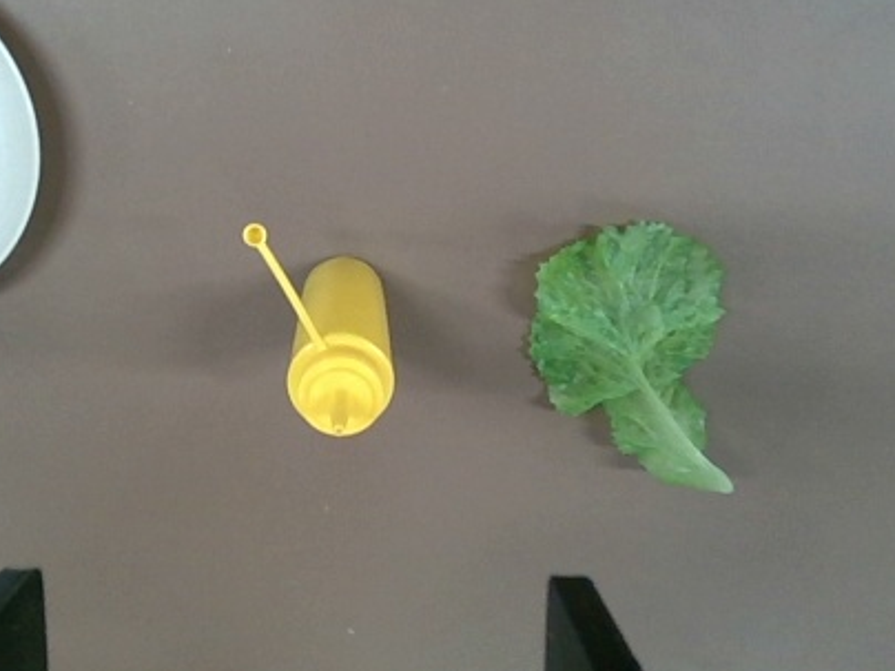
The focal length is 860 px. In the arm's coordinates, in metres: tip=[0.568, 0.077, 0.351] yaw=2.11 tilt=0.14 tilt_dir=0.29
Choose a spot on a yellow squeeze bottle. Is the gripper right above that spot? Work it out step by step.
Yellow squeeze bottle: pixel (342, 366)
Where the gripper would land: (356, 232)
Gap right in the picture ≈ -0.002 m
Gap up in the picture ≈ -0.029 m
Picture right, in the arm's axes = (cos(yaw), sin(yaw)) = (cos(2.11), sin(2.11)) = (-0.513, 0.858)
Picture up, in the arm's axes = (-sin(yaw), cos(yaw)) = (-0.858, -0.513)
Move = gap right · picture right + gap up · picture up = -0.002 · (-0.513, 0.858) + (-0.029) · (-0.858, -0.513) = (0.026, 0.013) m
New position = tip + move = (0.568, 0.077) + (0.026, 0.013) = (0.594, 0.090) m
Distance to move = √(0.026² + 0.013²) = 0.029 m
Lined up (within 0.02 m)? 0.029 ≥ 0.02, so no
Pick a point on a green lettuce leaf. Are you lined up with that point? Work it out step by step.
Green lettuce leaf: pixel (628, 300)
Where the gripper would land: (356, 232)
Gap right in the picture ≈ 0.156 m
Gap up in the picture ≈ -0.037 m
Picture right, in the arm's axes = (cos(yaw), sin(yaw)) = (cos(2.11), sin(2.11)) = (-0.513, 0.858)
Picture up, in the arm's axes = (-sin(yaw), cos(yaw)) = (-0.858, -0.513)
Move = gap right · picture right + gap up · picture up = 0.156 · (-0.513, 0.858) + (-0.037) · (-0.858, -0.513) = (-0.048, 0.153) m
New position = tip + move = (0.568, 0.077) + (-0.048, 0.153) = (0.520, 0.230) m
Distance to move = √((-0.048)² + 0.153²) = 0.160 m
Lined up (within 0.02 m)? 0.160 ≥ 0.02, so no
